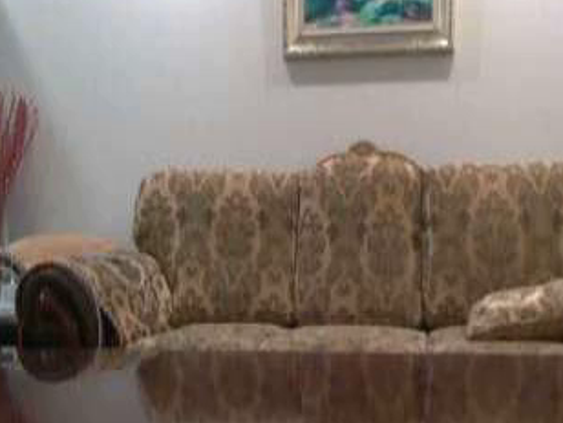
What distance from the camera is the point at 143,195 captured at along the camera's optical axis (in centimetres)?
270.8

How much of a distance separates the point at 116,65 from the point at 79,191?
502 mm

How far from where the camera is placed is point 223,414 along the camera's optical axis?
1.006 meters

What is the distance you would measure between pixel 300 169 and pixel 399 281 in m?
0.588

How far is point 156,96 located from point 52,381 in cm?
188.6

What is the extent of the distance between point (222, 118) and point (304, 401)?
2.016 meters

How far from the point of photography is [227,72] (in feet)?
9.690

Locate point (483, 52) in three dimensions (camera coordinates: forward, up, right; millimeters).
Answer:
(2677, 541, 920)

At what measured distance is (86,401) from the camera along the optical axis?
3.661 feet

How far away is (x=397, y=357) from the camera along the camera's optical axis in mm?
1353

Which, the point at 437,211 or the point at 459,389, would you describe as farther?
the point at 437,211

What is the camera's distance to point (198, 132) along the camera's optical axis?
2980mm

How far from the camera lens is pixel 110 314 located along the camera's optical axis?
6.941ft

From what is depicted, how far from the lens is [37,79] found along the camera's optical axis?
3.174 meters

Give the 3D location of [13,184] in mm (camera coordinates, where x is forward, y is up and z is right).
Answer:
(3194, 92, -1336)

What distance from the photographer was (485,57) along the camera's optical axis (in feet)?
8.773

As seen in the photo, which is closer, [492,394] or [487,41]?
[492,394]

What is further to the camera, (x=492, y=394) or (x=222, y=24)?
(x=222, y=24)

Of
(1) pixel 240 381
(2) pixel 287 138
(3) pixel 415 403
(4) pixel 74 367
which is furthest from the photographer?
(2) pixel 287 138

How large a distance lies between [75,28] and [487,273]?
217.2cm

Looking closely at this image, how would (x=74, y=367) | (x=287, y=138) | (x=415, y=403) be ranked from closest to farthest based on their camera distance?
(x=415, y=403), (x=74, y=367), (x=287, y=138)

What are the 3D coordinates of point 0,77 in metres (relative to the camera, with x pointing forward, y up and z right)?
(3.216, 0.488, -1.388)

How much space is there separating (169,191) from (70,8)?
0.976m
